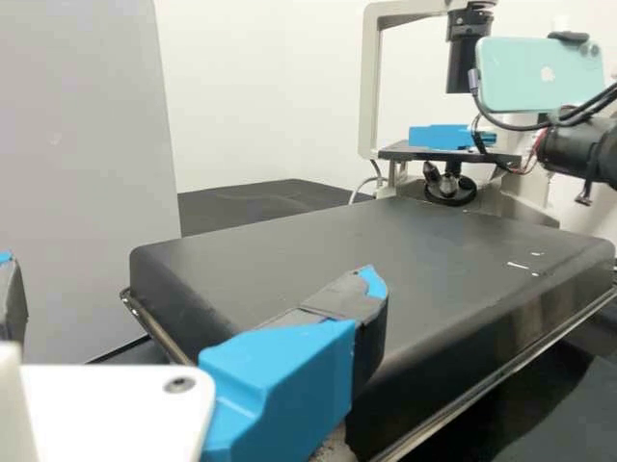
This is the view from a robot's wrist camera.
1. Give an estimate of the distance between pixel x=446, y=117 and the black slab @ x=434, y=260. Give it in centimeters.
They're about 79.8 cm apart.
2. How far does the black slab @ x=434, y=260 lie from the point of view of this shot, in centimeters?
35.3 cm.
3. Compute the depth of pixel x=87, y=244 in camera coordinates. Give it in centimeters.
42.1 cm.
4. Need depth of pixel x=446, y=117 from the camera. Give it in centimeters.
Approximately 105.3 cm.
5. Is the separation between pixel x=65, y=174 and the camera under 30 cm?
no
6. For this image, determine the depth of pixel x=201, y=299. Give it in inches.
It's 11.7 in away.
